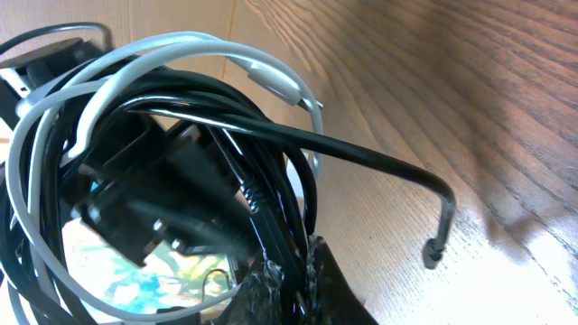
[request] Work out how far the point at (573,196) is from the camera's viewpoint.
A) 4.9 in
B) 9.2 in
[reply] A
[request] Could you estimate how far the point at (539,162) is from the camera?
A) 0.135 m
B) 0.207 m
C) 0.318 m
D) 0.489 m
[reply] A
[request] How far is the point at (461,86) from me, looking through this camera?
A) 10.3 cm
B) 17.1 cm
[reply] B
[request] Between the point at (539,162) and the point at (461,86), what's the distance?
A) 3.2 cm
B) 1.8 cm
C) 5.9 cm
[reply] C
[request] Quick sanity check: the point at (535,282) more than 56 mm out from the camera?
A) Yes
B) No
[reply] A
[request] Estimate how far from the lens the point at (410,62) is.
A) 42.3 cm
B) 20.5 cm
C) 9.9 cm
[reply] B
